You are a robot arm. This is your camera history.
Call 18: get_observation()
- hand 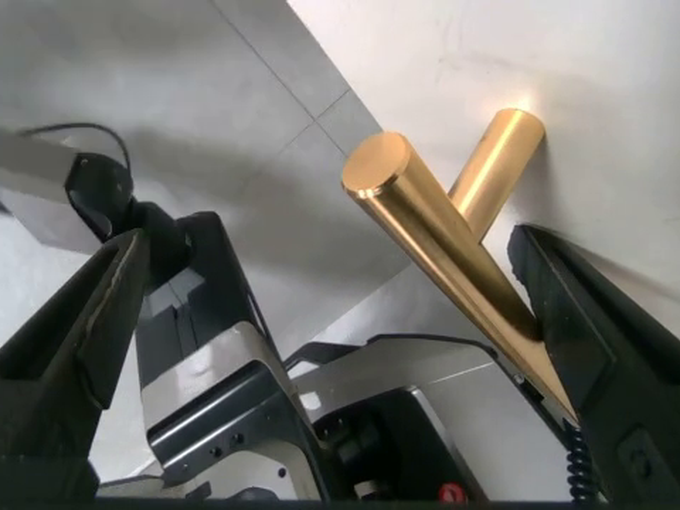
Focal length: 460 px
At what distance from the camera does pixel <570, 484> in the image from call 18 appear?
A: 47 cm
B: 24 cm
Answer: A
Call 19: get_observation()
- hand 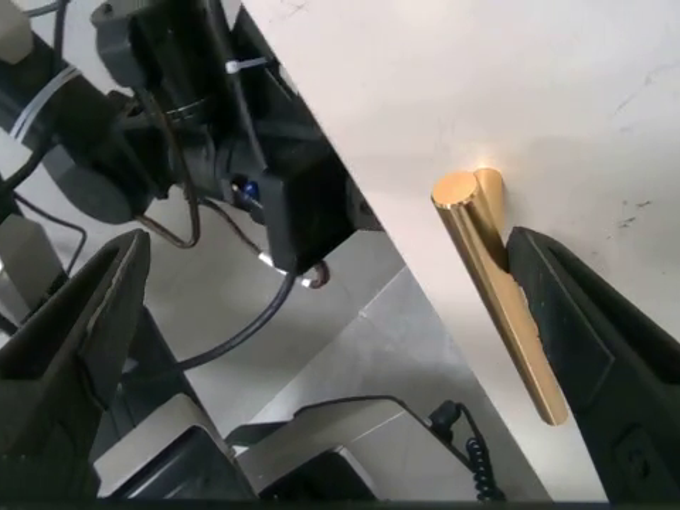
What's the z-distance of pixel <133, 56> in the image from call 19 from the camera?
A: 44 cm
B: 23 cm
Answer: B
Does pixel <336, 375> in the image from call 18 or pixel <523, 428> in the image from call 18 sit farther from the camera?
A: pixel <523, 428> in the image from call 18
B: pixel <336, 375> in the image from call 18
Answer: B
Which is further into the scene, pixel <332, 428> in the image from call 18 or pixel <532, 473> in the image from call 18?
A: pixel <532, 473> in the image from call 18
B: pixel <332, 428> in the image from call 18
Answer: B
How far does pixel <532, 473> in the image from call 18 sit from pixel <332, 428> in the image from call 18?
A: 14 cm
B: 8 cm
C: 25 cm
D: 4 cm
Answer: C
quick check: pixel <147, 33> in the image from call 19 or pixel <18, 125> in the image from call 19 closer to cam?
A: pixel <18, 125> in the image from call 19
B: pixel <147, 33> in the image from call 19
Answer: B
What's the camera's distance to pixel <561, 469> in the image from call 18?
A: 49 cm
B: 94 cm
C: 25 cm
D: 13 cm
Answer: A
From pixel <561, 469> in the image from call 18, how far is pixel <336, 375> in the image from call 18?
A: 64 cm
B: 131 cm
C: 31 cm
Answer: C
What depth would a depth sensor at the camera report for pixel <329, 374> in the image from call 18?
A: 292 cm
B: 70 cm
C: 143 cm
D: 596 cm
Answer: B
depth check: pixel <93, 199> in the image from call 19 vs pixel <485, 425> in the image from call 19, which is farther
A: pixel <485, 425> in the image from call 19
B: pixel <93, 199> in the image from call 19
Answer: A
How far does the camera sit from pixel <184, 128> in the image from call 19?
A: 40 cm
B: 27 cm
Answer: B
